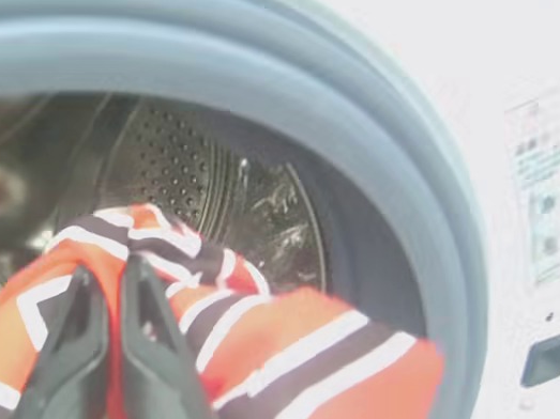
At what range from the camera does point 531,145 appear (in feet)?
0.687

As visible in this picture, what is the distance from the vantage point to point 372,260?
219 millimetres

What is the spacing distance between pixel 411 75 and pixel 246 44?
0.186 ft

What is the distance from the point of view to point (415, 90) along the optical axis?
178 millimetres

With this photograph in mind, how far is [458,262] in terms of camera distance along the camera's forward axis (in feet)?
0.694

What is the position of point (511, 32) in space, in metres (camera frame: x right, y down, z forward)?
(0.068, -0.053, 0.186)

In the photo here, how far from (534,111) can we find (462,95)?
32mm

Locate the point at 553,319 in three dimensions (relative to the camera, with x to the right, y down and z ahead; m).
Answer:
(0.111, 0.047, 0.255)

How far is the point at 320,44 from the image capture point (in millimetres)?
153

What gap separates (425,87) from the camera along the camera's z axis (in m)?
0.179

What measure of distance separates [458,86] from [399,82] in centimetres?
2.2

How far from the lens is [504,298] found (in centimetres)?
23.6

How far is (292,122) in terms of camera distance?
0.159 metres

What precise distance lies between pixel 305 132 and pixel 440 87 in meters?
0.047

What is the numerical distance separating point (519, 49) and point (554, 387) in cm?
16.3

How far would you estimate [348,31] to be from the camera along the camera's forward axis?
0.160 metres

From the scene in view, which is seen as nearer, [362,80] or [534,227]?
[362,80]

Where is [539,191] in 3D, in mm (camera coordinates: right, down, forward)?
(90, -6, 220)

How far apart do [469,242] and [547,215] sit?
0.117 feet
